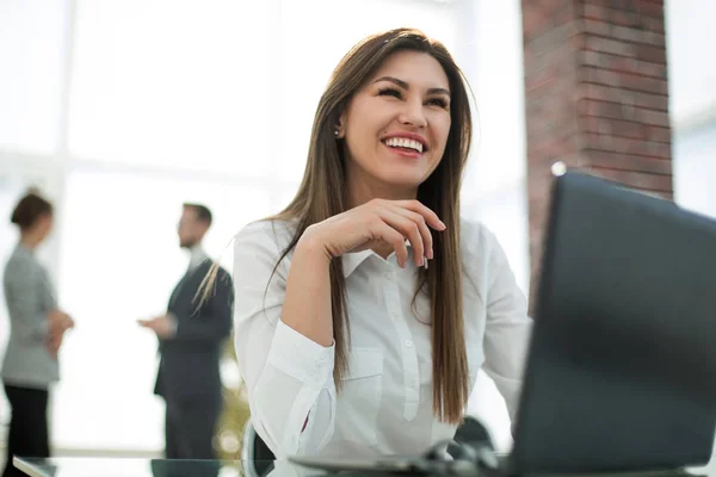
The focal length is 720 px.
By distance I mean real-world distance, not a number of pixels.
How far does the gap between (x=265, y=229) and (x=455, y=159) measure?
1.35 ft

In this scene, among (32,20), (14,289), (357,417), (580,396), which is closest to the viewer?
(580,396)

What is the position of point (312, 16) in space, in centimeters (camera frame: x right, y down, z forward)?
(-37, -179, 579)

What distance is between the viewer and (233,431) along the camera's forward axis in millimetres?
4320

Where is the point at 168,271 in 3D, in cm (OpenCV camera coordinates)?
(-137, 24, 519)

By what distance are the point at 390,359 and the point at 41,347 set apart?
2.57 meters

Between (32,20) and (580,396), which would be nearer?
(580,396)

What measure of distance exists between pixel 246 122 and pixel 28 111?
5.03ft

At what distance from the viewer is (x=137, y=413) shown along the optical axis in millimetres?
5078

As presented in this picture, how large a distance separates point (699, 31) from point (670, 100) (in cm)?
58

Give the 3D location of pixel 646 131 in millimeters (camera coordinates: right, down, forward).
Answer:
(1209, -448, 3018)

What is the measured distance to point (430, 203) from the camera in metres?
1.40

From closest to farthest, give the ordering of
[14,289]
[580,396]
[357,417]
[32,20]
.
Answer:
1. [580,396]
2. [357,417]
3. [14,289]
4. [32,20]

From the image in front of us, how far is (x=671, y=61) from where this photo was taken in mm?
3545

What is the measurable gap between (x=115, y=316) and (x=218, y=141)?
1.50m

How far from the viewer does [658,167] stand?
3018 millimetres

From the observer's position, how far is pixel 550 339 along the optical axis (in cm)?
50

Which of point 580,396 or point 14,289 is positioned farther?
point 14,289

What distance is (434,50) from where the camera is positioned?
133 cm

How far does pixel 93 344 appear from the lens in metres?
5.00

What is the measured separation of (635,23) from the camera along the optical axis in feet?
10.1

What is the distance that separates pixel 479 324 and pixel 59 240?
441 cm

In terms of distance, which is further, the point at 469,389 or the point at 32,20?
the point at 32,20
